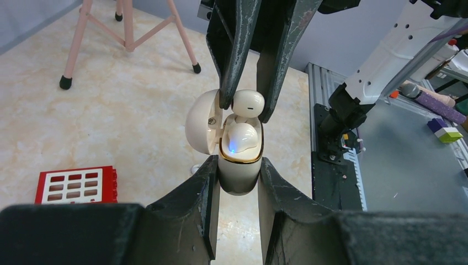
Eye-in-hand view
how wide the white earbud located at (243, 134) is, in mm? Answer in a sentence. It measures about 14 millimetres.
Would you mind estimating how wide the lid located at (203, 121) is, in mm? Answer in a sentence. I'd say 18 millimetres.
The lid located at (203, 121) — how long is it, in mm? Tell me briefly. Approximately 33 millimetres.
